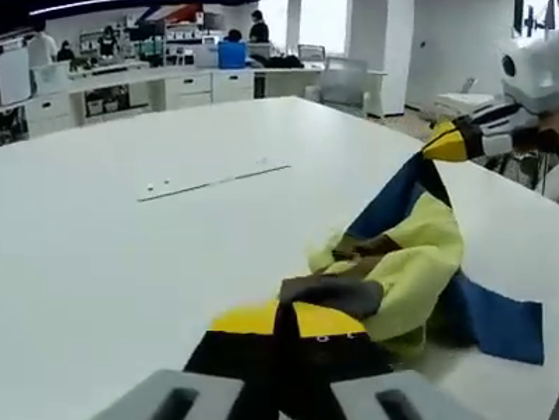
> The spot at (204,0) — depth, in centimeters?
I'd say 503.1 cm.
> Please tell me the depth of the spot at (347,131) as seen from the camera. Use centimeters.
I'd say 77.6 cm.
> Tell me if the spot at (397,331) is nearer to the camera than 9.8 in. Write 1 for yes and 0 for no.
1
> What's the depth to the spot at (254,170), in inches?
21.4 in or so.
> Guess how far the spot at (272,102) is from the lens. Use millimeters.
Approximately 1050 mm.
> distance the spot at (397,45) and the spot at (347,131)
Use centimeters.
Estimated: 377.1 cm.
